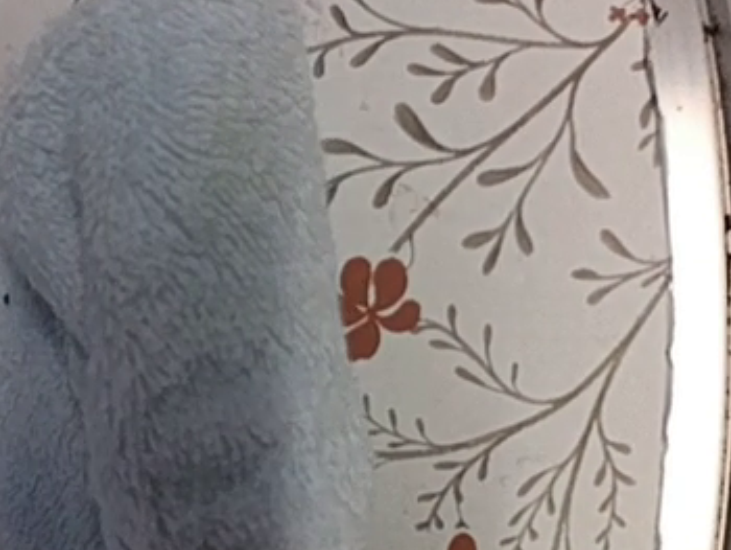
- Where along the depth axis is the point at (293, 93), counting from the camera? Report lengths in inches.
- 4.9 in
- Camera-to-point at (412, 465) range? Report lengths in inches.
- 5.0 in
- Out of the point at (262, 293) and the point at (425, 398), which is closer in?
- the point at (262, 293)
- At what distance from the camera does the point at (690, 67) appear? Report lengths in inches.
- 5.3 in
- Need depth of the point at (512, 99) from the camera. Report lengths in inches.
- 5.3 in
